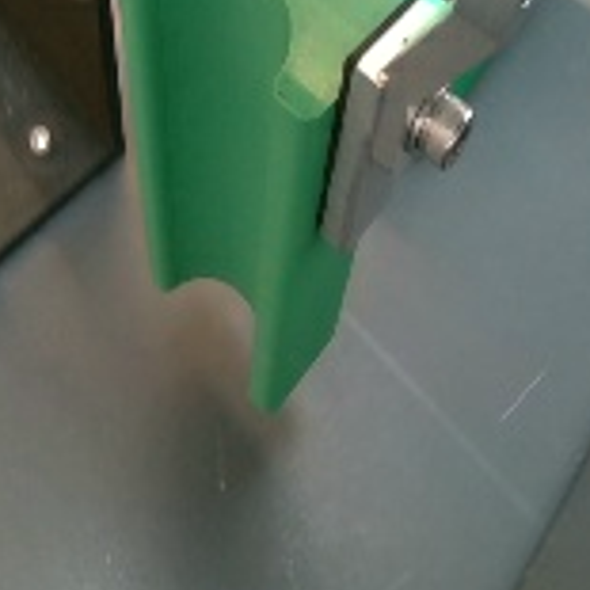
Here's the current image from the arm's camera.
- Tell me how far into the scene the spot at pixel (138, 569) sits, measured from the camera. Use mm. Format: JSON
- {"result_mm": 206}
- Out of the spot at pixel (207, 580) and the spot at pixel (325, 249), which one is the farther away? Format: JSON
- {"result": "spot at pixel (207, 580)"}
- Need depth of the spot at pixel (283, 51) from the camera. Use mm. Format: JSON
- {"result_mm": 130}
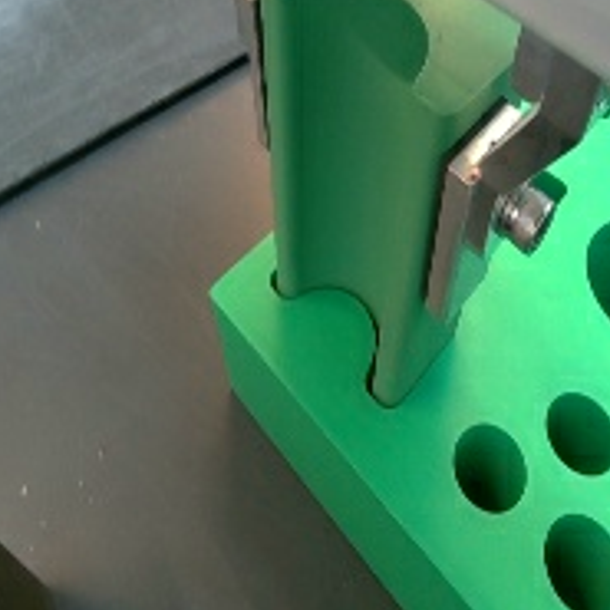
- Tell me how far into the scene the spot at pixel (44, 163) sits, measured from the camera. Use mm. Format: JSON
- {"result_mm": 301}
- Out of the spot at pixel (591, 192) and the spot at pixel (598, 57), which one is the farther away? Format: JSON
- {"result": "spot at pixel (591, 192)"}
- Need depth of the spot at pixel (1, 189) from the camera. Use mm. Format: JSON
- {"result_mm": 292}
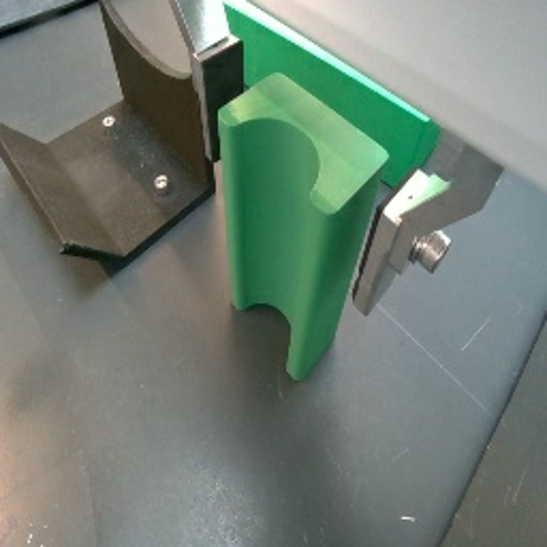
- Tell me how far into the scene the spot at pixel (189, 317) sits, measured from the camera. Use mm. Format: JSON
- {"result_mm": 205}
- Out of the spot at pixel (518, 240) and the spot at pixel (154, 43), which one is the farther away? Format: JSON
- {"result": "spot at pixel (154, 43)"}
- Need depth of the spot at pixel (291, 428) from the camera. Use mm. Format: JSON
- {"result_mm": 176}
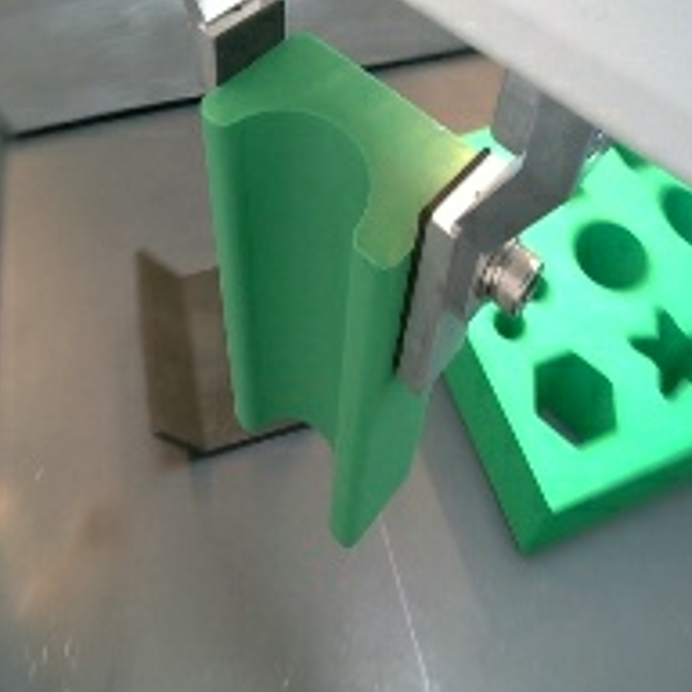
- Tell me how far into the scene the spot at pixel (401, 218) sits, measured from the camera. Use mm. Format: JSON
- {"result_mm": 121}
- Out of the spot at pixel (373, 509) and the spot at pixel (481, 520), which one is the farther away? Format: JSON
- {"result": "spot at pixel (481, 520)"}
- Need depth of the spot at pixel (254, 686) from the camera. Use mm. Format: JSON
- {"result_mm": 306}
